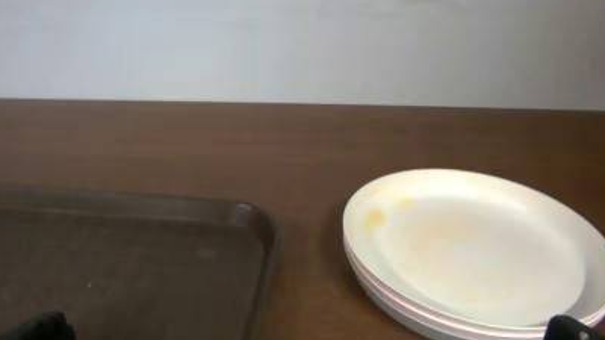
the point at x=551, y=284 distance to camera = 0.338 meters
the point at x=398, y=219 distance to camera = 0.396 meters
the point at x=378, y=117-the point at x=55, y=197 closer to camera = the point at x=55, y=197
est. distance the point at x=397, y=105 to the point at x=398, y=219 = 0.265 meters
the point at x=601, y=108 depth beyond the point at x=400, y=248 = 0.248 meters
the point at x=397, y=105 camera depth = 0.626 meters
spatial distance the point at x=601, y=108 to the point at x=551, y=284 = 0.385 meters
